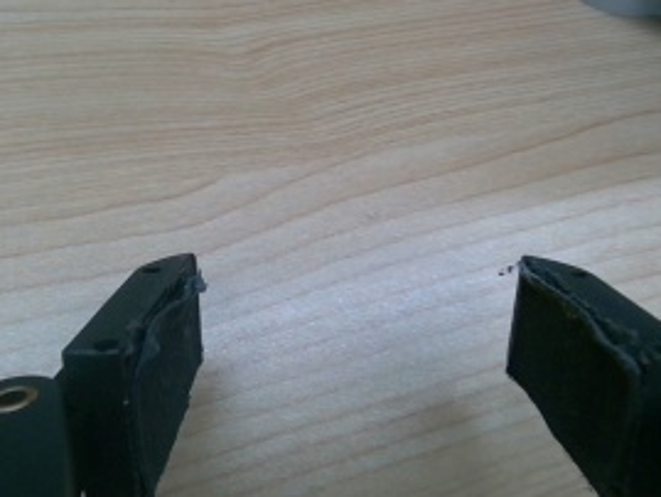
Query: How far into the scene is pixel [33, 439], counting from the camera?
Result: Roughly 5.9cm.
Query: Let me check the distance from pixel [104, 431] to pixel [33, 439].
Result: Roughly 1.3cm.
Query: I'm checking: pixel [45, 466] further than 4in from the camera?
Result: No.
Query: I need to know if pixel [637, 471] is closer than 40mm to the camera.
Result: No.
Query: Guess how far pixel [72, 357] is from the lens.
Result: Roughly 6.9cm.
